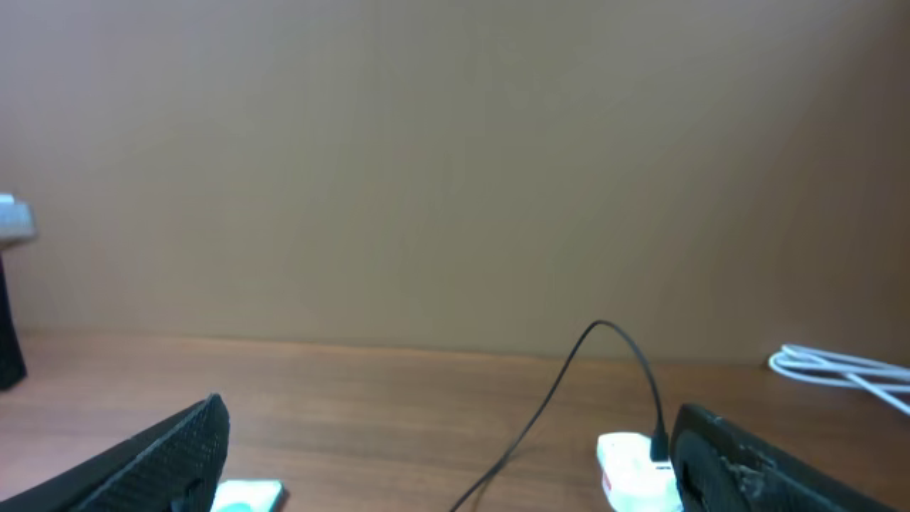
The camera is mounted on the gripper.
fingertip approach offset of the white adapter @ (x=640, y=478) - 204 mm
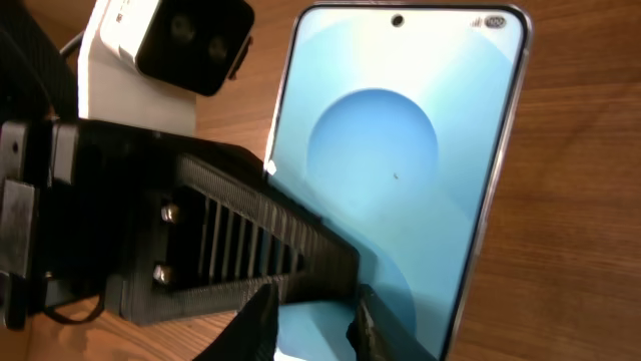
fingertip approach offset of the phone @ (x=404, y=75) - 29 mm
